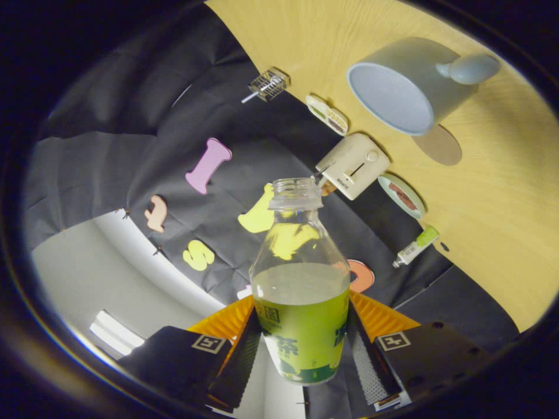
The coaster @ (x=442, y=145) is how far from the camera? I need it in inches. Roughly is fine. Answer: roughly 8 inches
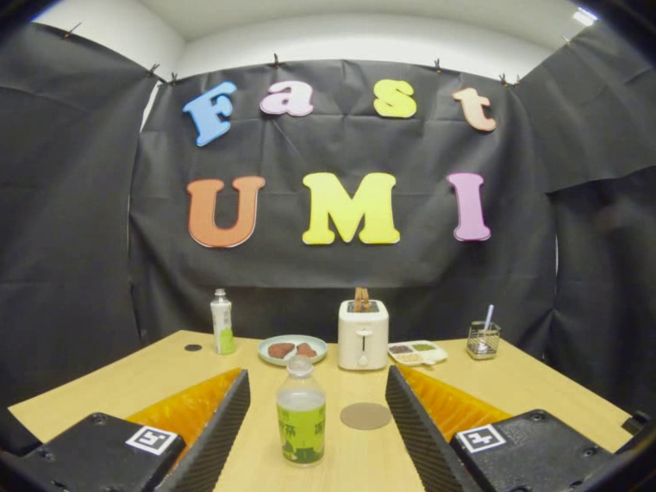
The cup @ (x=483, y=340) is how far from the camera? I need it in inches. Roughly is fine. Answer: roughly 25 inches
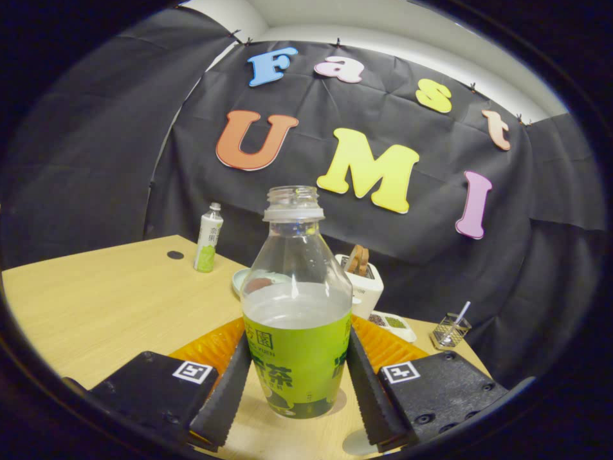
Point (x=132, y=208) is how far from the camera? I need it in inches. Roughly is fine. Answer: roughly 26 inches
